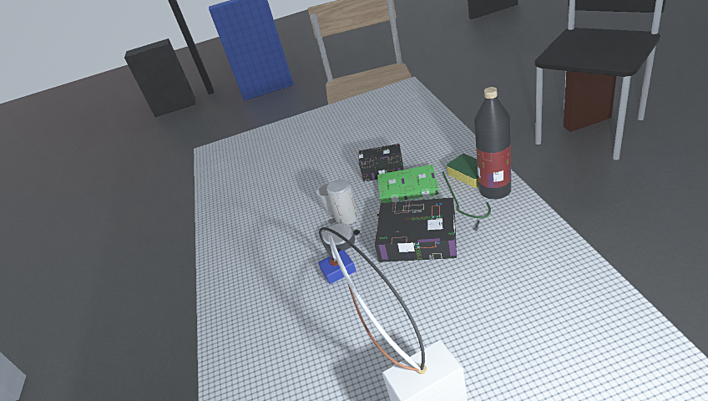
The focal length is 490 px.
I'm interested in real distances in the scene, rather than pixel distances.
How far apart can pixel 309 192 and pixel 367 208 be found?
22.8 centimetres

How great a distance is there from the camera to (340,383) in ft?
3.352

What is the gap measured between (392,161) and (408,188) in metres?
0.116

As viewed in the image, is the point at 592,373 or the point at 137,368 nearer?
the point at 592,373

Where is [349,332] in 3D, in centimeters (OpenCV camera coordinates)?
(-1.0, 29.8, 111.8)

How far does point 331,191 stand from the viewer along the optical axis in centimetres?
134.4

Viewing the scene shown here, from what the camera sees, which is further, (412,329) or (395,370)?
(412,329)

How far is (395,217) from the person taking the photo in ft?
4.255

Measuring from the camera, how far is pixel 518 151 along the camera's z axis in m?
2.573

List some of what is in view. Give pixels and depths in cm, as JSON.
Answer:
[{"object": "box", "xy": [380, 161], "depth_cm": 151.1}, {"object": "sponge", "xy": [464, 170], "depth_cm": 143.0}, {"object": "book", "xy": [407, 184], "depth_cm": 145.9}]

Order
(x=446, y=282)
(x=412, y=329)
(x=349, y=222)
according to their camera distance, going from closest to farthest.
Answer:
(x=412, y=329) → (x=446, y=282) → (x=349, y=222)

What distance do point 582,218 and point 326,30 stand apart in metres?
1.502

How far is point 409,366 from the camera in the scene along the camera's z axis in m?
0.868

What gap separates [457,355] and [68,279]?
2.269 metres

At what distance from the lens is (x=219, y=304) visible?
1273 mm

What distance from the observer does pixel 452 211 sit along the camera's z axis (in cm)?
126.7

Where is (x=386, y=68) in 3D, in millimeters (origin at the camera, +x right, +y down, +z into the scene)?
(175, -703, 2618)

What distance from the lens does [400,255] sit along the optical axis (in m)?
1.241
